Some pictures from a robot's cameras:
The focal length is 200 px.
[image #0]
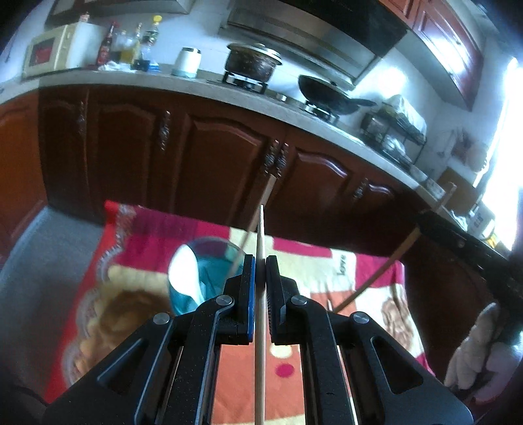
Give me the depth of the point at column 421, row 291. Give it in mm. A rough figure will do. 650
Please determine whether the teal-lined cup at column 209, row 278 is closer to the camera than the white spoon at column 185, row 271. No
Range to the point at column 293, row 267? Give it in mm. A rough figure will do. 427
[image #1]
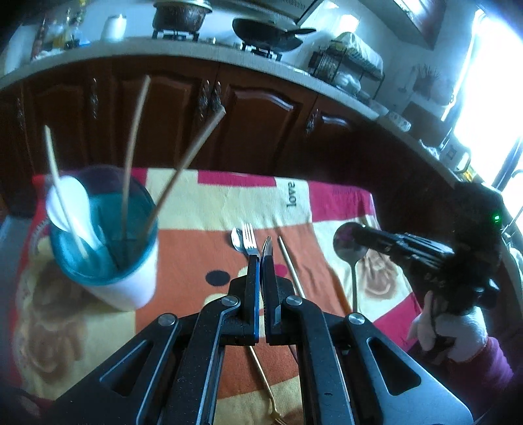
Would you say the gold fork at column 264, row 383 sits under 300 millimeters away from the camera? Yes
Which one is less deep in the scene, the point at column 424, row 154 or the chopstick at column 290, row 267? chopstick at column 290, row 267
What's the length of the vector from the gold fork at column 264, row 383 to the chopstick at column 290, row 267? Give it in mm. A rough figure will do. 198
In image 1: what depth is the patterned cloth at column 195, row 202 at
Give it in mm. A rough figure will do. 340
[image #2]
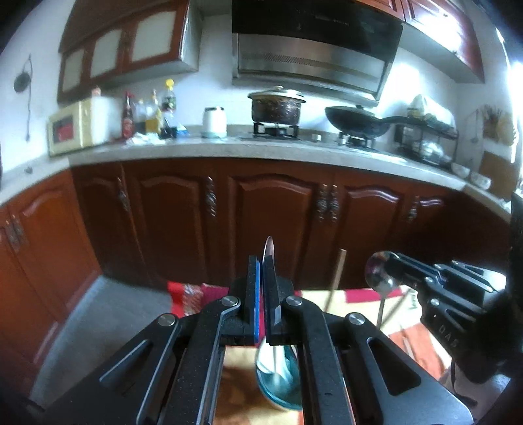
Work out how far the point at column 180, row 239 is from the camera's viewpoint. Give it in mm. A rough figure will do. 794
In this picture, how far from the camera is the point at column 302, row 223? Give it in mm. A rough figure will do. 740
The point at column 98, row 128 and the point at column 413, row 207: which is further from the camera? point at column 98, row 128
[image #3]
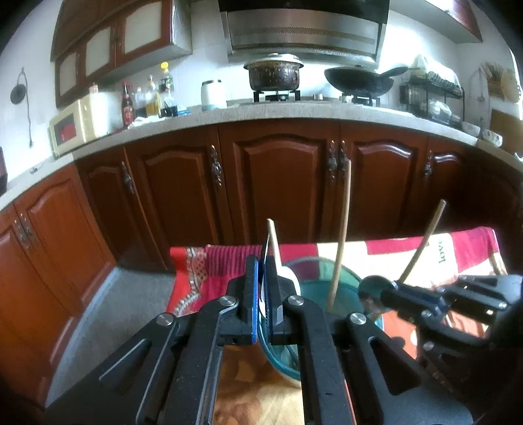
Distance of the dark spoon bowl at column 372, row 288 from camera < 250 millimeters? Yes
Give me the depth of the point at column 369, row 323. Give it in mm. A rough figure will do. 60
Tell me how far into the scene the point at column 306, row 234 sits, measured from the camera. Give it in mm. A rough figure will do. 801
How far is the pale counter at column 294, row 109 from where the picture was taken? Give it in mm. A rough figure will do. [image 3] 542
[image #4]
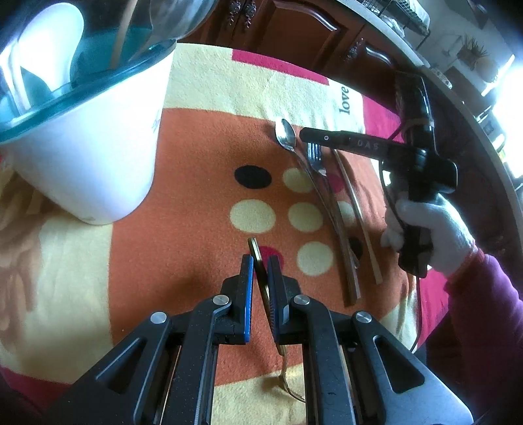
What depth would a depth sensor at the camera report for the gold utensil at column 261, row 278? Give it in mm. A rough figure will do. 120
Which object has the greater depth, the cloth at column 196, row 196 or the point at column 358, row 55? point at column 358, row 55
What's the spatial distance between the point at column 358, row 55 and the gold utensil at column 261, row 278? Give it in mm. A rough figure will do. 840
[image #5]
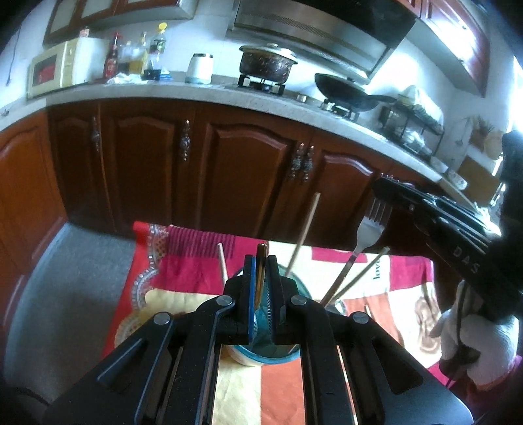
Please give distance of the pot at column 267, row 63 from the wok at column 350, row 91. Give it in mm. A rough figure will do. 361
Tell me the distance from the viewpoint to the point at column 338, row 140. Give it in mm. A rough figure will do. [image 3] 595
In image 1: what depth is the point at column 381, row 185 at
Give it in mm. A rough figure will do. 846
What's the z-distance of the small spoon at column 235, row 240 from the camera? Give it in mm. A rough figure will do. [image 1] 337
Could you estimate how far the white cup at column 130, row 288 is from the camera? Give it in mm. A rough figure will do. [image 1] 152
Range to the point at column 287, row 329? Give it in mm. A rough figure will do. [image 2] 68
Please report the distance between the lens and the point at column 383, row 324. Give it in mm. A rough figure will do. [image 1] 294
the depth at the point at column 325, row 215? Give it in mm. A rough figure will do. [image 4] 202
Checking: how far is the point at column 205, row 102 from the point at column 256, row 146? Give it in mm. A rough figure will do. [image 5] 229
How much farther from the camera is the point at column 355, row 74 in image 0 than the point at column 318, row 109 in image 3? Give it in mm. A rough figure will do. 368
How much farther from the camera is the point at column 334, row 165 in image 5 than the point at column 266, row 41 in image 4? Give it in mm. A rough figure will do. 244
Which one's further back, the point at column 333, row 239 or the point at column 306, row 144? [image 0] point at column 333, row 239
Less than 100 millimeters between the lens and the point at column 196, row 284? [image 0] No
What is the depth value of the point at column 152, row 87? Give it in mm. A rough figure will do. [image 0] 505
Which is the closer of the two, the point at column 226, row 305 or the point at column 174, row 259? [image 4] point at column 226, row 305
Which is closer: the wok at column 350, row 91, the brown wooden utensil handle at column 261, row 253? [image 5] brown wooden utensil handle
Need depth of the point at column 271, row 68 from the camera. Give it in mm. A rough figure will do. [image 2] 888
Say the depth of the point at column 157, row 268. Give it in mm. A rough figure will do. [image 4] 128
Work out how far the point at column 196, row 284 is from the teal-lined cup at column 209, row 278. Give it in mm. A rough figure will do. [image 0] 32
